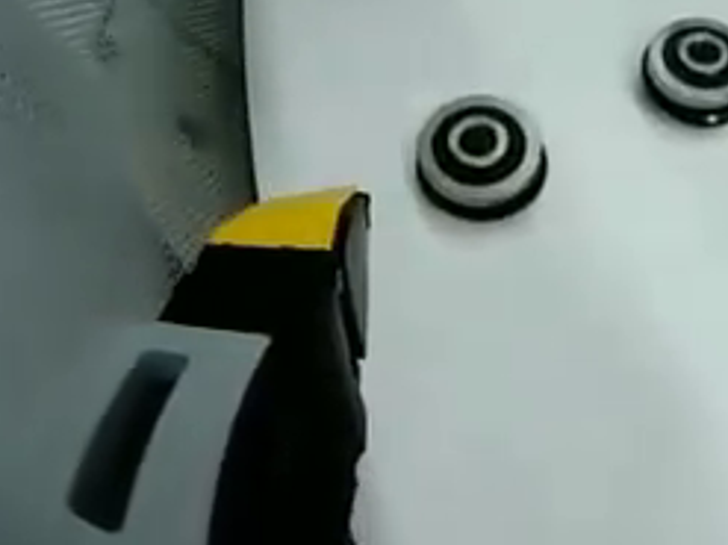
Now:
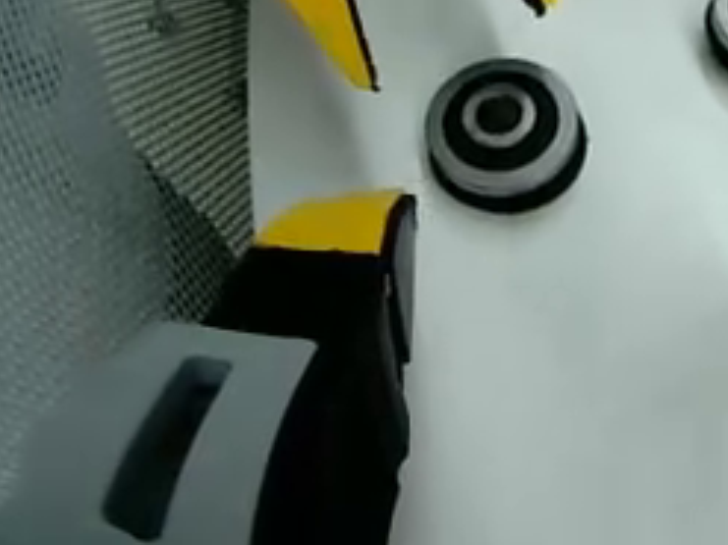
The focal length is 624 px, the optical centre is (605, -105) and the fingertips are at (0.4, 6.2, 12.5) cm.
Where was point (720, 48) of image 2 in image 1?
[653, 88]
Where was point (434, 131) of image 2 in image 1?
[424, 150]
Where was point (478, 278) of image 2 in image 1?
[446, 279]
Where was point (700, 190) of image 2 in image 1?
[637, 203]
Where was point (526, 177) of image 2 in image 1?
[498, 191]
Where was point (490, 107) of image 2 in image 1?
[471, 134]
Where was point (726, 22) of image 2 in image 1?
[658, 67]
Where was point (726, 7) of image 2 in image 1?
[658, 55]
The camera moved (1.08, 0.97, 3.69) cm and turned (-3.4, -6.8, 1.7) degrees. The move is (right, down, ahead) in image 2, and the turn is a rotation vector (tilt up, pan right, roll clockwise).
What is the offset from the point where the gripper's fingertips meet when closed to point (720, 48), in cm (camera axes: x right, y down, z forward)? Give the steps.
Match in image 1: (653, 88)
Lens distortion: small
With the camera's turn undone = (653, 88) rotated by (3.4, 6.8, -1.7) degrees = (732, 48)
Shift in x = 732 − 720 = 12 px
Pixels from centre = 732 − 605 = 127 px
Depth = (focal length × move right − pixels from centre × move ahead) ÷ shift = (624 × 1.08 − 127 × 3.69) ÷ 12 = (673.92 − 468.63) ÷ 12 = 205.29 ÷ 12 = 17.1 cm
Right of the camera ≈ 3.3 cm
Down from the camera ≈ 4.3 cm
Offset = (right, down, depth) − fingertips = (3.3, 4.3, 17.1) − (0.4, 6.2, 12.5) = (2.9, -1.9, 4.6) cm
Would the fingertips close on that exact spot? no
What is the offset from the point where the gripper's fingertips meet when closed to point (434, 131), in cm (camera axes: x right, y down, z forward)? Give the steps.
Match in image 1: (424, 150)
Lens distortion: too large to triangulate
Depth ≈ 15.2 cm
Right of the camera ≈ -4.5 cm
Down from the camera ≈ 6.2 cm
Offset = (right, down, depth) − fingertips = (-4.5, 6.2, 15.2) − (0.4, 6.2, 12.5) = (-4.9, 0.0, 2.7) cm
Would the fingertips close on that exact spot? no
